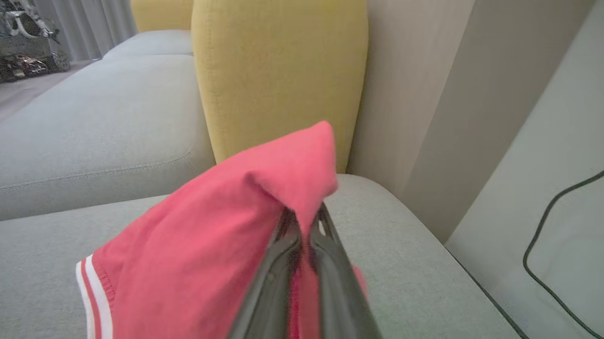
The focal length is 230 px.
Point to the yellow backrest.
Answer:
(278,70)

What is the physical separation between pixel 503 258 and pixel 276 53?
61.4 centimetres

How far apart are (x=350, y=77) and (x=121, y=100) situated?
65.1cm

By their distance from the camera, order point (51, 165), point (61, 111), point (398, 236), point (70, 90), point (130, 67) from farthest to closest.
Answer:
1. point (130, 67)
2. point (70, 90)
3. point (61, 111)
4. point (51, 165)
5. point (398, 236)

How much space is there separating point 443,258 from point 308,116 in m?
0.319

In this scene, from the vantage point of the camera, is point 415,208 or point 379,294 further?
point 415,208

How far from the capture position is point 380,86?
433 millimetres

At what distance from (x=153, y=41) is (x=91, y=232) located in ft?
6.008

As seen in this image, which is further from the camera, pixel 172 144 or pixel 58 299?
pixel 172 144

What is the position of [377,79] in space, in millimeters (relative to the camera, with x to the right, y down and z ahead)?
(142, -206, 436)

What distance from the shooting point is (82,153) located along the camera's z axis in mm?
456

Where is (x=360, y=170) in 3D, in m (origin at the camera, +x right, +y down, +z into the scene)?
(0.136, -0.043, 0.543)

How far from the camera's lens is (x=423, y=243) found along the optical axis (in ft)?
1.009

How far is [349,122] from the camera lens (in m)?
0.487

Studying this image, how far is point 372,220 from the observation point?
33.9 centimetres

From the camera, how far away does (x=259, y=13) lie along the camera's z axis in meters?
0.329

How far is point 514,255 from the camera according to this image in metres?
0.469

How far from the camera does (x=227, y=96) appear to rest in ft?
1.277
